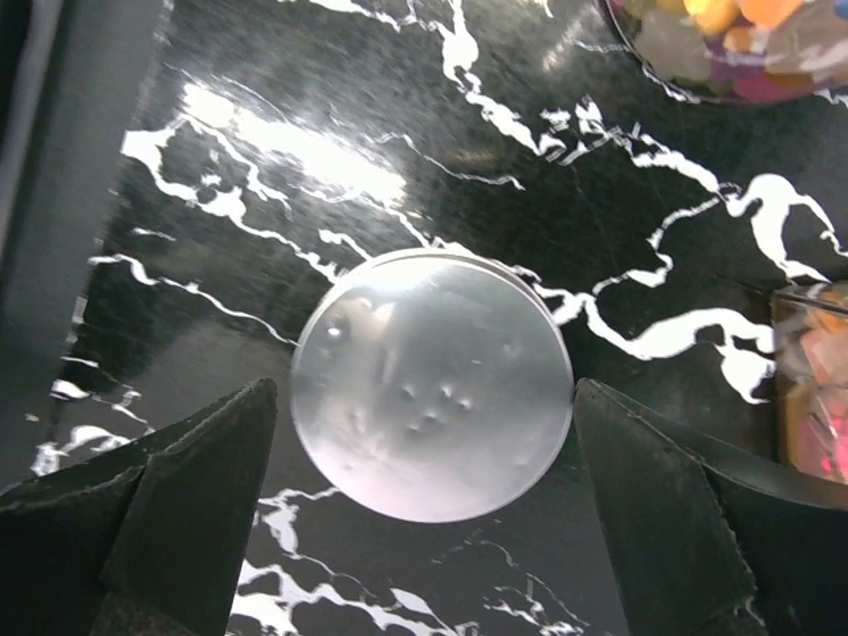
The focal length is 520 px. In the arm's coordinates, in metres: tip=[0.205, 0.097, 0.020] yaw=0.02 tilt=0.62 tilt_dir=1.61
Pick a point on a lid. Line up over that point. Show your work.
Lid: at (432, 384)
Going straight down, the gripper lands at: (423, 391)
Offset right in the image ≈ 0.002 m
Offset up in the image ≈ 0.006 m
Image right, in the arm's axes = (cos(yaw), sin(yaw)) = (cos(0.02), sin(0.02)) = (1.000, 0.020)
Image up, in the arm's axes = (-sin(yaw), cos(yaw)) = (-0.020, 1.000)
Move = offset right × image right + offset up × image up = 0.002 × (1.000, 0.020) + 0.006 × (-0.020, 1.000) = (0.002, 0.006) m
Goal = tip + move = (0.205, 0.097) + (0.002, 0.006) = (0.207, 0.103) m
Length of the move = √(0.002² + 0.006²) = 0.006 m
Lined up before the move (within 0.02 m)? 0.006 < 0.02, so yes
